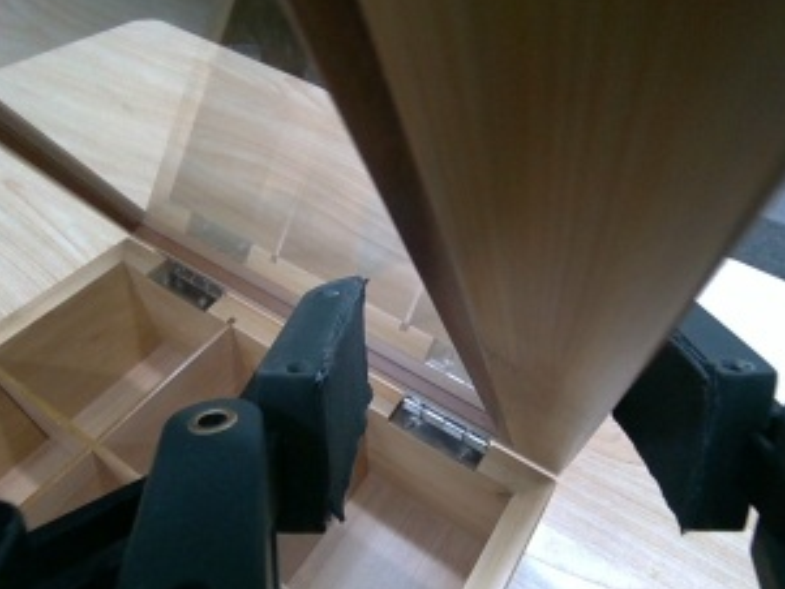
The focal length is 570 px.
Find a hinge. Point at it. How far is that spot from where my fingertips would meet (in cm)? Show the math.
Where the fingertips would meet: pixel (486, 319), depth ≈ 11.2 cm
Hinge: pixel (418, 418), depth ≈ 22.1 cm
Forward = object depth − fingertip depth = 22.1 − 11.2 = 10.9 cm
Right of the fingertips ≈ -1.8 cm
Down from the fingertips ≈ 4.5 cm
Straight-line distance = √(forward² + right² + down²) = √(10.9² + (-1.8)² + 4.5²) = 11.9 cm
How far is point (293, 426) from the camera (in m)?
0.07
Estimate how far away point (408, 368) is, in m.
0.23
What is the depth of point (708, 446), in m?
0.07
